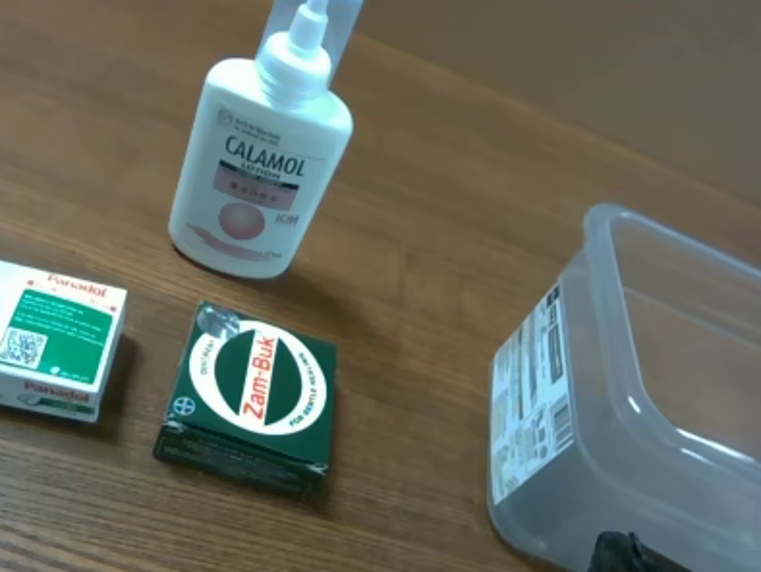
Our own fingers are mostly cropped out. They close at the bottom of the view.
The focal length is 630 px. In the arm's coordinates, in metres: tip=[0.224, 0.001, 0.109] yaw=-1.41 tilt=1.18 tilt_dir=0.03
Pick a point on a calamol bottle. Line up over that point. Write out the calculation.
Calamol bottle: at (257, 167)
Where the gripper would land: below the image
Error right in the image ≈ 0.005 m
Error up in the image ≈ 0.187 m
Image right, in the arm's axes = (cos(yaw), sin(yaw)) = (cos(-1.41), sin(-1.41)) = (0.160, -0.987)
Image up, in the arm's axes = (-sin(yaw), cos(yaw)) = (0.987, 0.160)
Move = error right × image right + error up × image up = 0.005 × (0.160, -0.987) + 0.187 × (0.987, 0.160) = (0.185, 0.025) m
Goal = tip + move = (0.224, 0.001) + (0.185, 0.025) = (0.409, 0.026) m
Distance to move = √(0.185² + 0.025²) = 0.187 m
Already lined up (within 0.02 m)? 0.187 ≥ 0.02, so no
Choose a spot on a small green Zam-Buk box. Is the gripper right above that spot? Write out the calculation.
Small green Zam-Buk box: at (248, 387)
Where the gripper would land: below the image
Error right in the image ≈ 0.017 m
Error up in the image ≈ 0.105 m
Image right, in the arm's axes = (cos(yaw), sin(yaw)) = (cos(-1.41), sin(-1.41)) = (0.160, -0.987)
Image up, in the arm's axes = (-sin(yaw), cos(yaw)) = (0.987, 0.160)
Move = error right × image right + error up × image up = 0.017 × (0.160, -0.987) + 0.105 × (0.987, 0.160) = (0.106, 0.000) m
Goal = tip + move = (0.224, 0.001) + (0.106, 0.000) = (0.330, 0.001) m
Distance to move = √(0.106² + 0.000²) = 0.106 m
Lined up (within 0.02 m)? 0.106 ≥ 0.02, so no
